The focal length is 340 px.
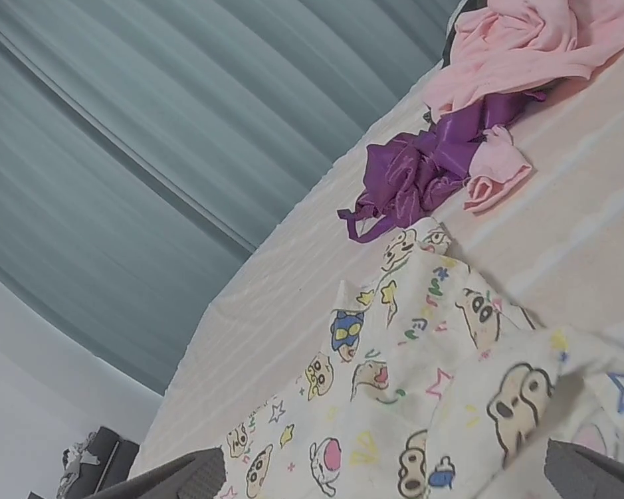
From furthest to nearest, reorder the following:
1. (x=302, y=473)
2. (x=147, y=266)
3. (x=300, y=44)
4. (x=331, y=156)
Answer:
(x=147, y=266) → (x=331, y=156) → (x=300, y=44) → (x=302, y=473)

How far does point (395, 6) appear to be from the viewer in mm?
1277

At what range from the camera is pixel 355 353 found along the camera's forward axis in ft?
0.96

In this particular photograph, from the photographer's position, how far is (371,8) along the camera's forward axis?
126.4cm

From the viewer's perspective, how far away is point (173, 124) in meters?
1.56

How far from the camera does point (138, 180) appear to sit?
1.69 m

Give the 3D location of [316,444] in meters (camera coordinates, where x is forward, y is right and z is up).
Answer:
(0.262, 0.000, -0.162)

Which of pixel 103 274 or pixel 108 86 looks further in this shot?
pixel 103 274

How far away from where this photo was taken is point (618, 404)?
9.5 centimetres

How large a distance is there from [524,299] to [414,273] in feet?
0.25

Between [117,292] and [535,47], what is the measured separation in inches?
89.23

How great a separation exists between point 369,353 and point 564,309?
154mm

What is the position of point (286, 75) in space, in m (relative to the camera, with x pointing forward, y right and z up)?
(1.416, -0.125, 0.742)

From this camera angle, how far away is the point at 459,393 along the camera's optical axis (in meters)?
0.17

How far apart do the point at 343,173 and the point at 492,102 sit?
66.0cm

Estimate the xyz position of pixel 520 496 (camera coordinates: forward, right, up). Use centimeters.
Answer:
(10.6, 8.5, -10.5)

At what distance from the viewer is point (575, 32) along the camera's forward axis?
27.0 centimetres

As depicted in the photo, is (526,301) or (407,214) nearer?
(526,301)

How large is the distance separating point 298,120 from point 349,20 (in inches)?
18.65

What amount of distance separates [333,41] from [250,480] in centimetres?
151.4

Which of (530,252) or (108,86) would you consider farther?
(108,86)

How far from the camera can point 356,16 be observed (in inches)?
50.53

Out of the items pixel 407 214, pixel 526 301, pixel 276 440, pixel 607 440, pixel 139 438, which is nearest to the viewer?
pixel 607 440
